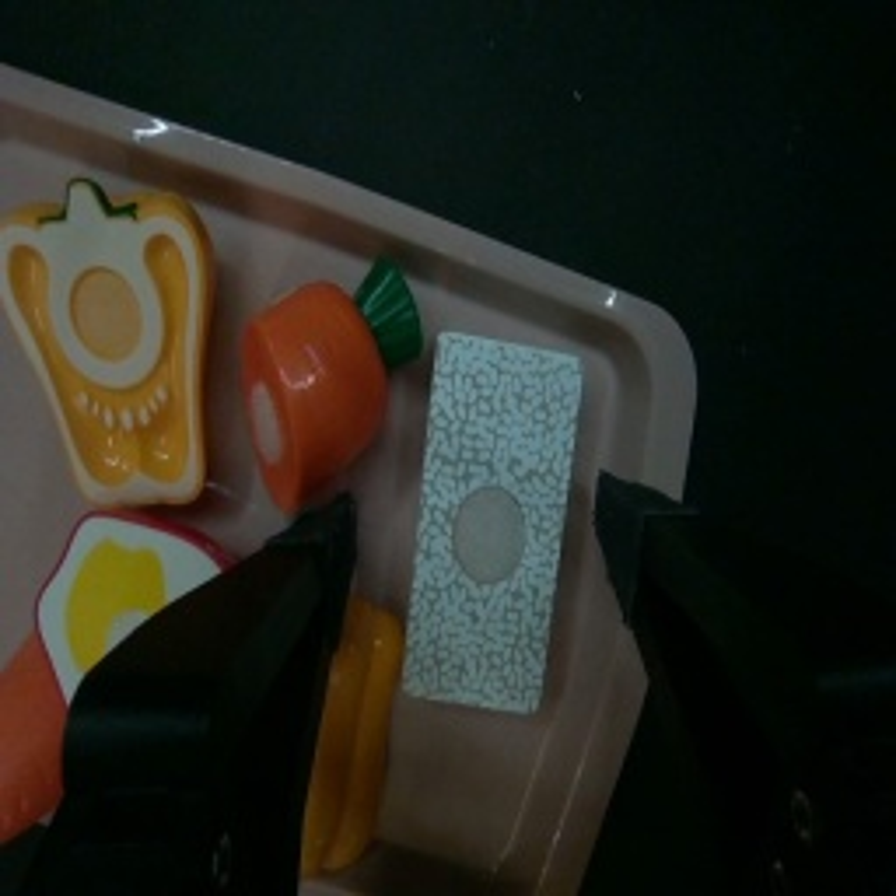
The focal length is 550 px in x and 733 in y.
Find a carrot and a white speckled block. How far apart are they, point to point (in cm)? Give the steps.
Carrot: pixel (313, 379), depth ≈ 13.0 cm
White speckled block: pixel (491, 519), depth ≈ 14.5 cm
Offset in the image plane ≈ 5.1 cm
Depth offset = 14.5 - 13.0 = 1.5 cm
Straight-line distance = sqrt(offset in the image plane^2 + depth offset^2) = sqrt(5.1^2 + 1.5^2) = 5.3 cm
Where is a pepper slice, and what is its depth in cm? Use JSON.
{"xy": [113, 323], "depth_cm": 13.6}
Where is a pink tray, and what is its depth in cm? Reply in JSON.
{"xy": [666, 351], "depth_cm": 15.2}
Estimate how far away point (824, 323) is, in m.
0.158
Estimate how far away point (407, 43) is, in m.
0.156
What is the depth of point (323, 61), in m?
0.156
